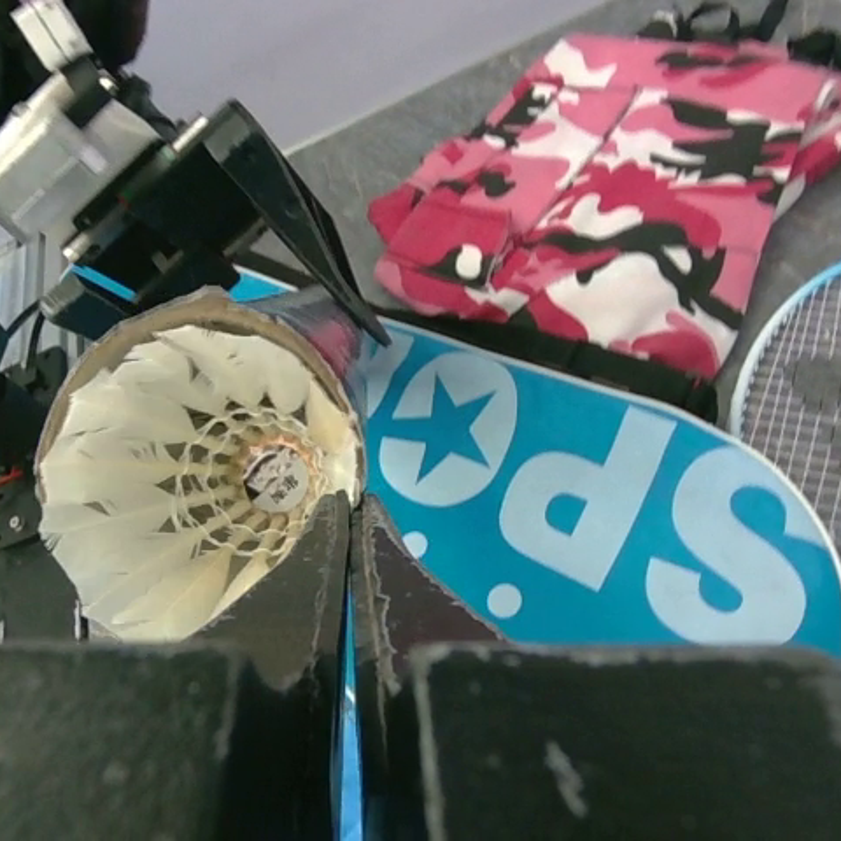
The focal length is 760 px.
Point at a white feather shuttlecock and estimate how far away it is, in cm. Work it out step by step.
Pixel: (205, 445)
Edge pixels: (65, 571), (307, 369)
Span in the image = √((307 − 65)² + (571 − 369)²) = 315 px
True span ≈ 6.3 cm
Depth = focal length × true span / span in the image = 760 × 6.3 / 315 = 15.2 cm
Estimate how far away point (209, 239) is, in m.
0.341
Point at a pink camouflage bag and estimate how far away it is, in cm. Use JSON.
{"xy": [577, 223], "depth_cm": 52.1}
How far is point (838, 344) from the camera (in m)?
0.440
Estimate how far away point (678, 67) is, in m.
0.565
